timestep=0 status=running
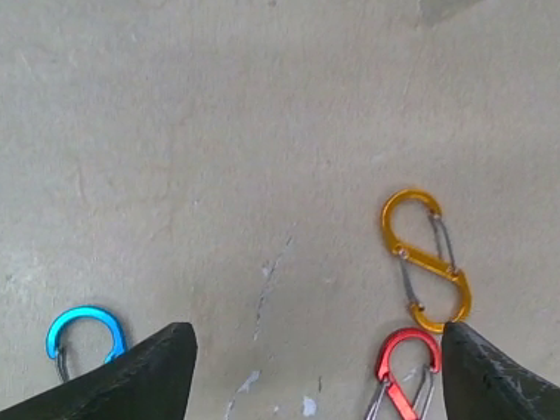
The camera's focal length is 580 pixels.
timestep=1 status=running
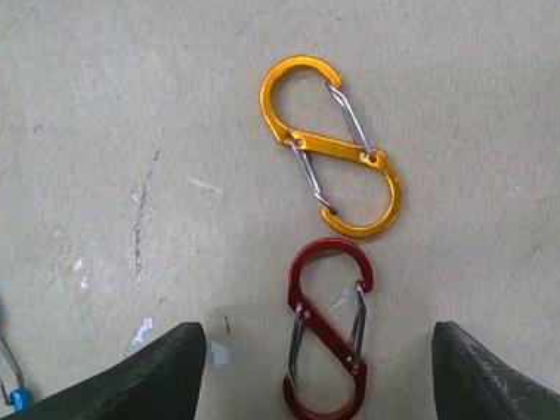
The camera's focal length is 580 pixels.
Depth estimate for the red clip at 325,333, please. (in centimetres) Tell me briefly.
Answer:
15.1 cm, roughly.
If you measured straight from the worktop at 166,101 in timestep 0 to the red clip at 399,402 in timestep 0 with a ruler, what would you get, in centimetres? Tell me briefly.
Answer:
Roughly 12.7 cm in a straight line.
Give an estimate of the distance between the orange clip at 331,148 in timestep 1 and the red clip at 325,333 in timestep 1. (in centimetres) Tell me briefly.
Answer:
They're about 4.9 cm apart.
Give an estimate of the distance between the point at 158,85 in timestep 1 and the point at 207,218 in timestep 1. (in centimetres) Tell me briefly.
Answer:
Around 3.8 cm.
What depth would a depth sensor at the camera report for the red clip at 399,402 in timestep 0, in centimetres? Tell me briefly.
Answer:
Around 19.0 cm.
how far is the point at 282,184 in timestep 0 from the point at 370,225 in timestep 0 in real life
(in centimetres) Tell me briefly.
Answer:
I get 3.3 cm.
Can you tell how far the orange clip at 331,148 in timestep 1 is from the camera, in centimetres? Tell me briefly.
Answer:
Estimated at 15.0 cm.
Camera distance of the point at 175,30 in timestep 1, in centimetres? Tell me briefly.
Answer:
That's 16.0 cm.
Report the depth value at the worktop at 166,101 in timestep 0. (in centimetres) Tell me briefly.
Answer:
It's about 19.4 cm away.
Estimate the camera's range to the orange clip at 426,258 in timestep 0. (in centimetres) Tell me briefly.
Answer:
19.4 cm, roughly.
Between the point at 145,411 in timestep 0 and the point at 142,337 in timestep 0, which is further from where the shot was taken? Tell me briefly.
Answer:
I think the point at 142,337 in timestep 0.
